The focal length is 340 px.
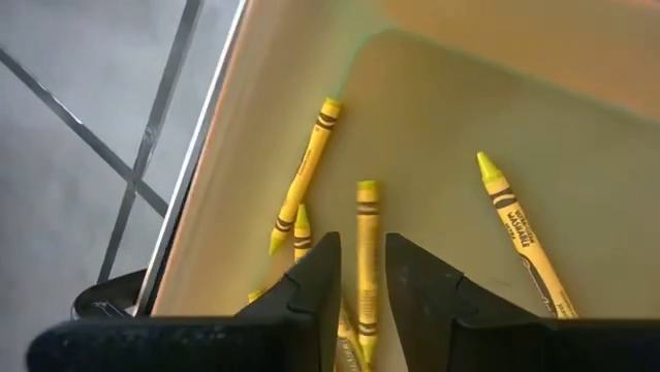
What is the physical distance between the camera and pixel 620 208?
0.122 m

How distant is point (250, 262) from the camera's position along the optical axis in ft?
0.624

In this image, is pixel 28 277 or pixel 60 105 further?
pixel 28 277

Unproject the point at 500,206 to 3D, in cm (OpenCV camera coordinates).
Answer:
(7.1, 0.8, 13.7)

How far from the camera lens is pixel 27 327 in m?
2.079

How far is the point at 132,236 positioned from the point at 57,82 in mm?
940

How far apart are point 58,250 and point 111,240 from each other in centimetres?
49.6

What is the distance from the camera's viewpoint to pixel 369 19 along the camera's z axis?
0.157 meters

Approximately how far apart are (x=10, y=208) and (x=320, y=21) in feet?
8.991

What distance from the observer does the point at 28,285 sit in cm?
203.7

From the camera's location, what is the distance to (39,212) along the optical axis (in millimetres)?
1922

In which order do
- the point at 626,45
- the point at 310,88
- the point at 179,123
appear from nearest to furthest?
1. the point at 626,45
2. the point at 310,88
3. the point at 179,123

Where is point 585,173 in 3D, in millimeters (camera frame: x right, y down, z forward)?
(98, -5, 126)

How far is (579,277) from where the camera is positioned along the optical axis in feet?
0.425

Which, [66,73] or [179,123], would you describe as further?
[66,73]

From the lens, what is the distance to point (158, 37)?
4.629 ft

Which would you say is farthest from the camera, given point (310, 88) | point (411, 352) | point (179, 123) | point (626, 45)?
point (179, 123)

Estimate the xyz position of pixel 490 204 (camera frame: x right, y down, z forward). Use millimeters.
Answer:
(68, 8, 142)

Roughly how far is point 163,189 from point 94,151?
0.513 metres

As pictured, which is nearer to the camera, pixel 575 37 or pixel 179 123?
pixel 575 37

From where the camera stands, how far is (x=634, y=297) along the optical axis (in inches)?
4.81

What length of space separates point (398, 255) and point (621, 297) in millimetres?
103

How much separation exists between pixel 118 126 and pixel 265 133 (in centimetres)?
169.5
